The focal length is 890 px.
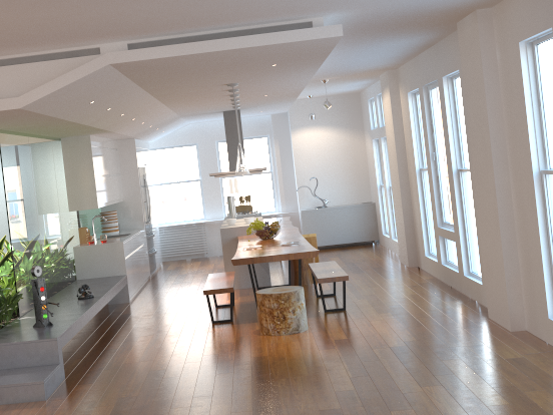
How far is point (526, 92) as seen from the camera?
699cm

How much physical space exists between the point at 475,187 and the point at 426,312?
55.6 inches

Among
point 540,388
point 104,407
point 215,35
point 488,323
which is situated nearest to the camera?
point 540,388

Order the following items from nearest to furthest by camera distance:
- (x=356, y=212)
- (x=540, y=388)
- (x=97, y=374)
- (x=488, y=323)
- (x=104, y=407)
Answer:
(x=540, y=388)
(x=104, y=407)
(x=97, y=374)
(x=488, y=323)
(x=356, y=212)

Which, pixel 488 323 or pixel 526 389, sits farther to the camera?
pixel 488 323

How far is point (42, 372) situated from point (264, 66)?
3.41 m

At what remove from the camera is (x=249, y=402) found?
244 inches

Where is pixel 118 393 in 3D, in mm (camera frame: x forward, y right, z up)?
(6777, -1211, -1427)

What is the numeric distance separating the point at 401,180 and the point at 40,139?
494 centimetres

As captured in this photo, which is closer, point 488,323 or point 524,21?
point 524,21

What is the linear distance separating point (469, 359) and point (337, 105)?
9787mm

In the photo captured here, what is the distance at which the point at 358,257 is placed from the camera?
14.3m

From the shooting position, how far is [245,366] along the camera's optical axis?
7308mm

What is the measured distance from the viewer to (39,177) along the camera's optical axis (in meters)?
10.2

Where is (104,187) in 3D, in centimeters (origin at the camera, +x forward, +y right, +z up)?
(1229, -240, 27)

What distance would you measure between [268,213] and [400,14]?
9.79 metres

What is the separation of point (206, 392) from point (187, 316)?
3575 millimetres

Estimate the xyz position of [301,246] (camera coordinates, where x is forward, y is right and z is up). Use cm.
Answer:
(965, 26, -41)

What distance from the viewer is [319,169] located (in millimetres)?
16234

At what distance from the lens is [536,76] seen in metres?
6.98

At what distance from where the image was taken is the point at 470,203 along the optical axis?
9418 mm

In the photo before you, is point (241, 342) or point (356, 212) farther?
point (356, 212)

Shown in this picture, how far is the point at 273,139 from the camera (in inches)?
655
